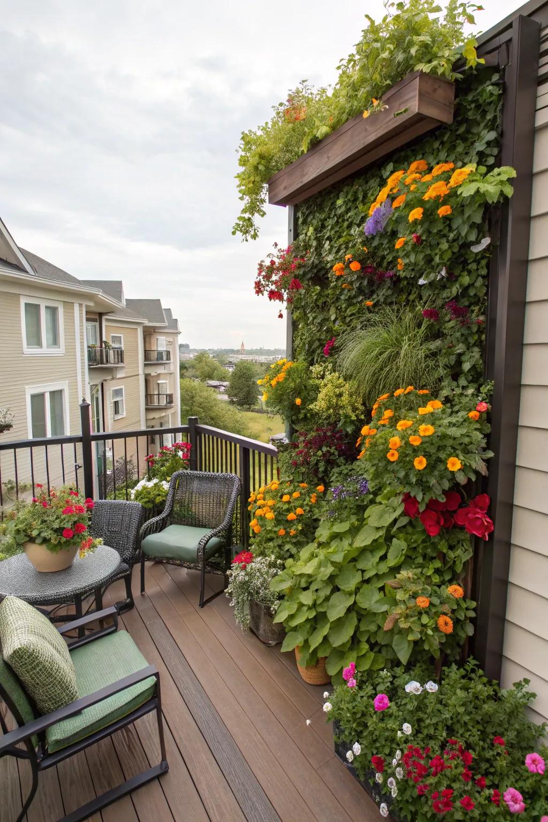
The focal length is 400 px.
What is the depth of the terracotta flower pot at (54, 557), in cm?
225.0
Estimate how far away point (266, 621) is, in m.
2.338
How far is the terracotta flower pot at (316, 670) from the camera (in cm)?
205.3
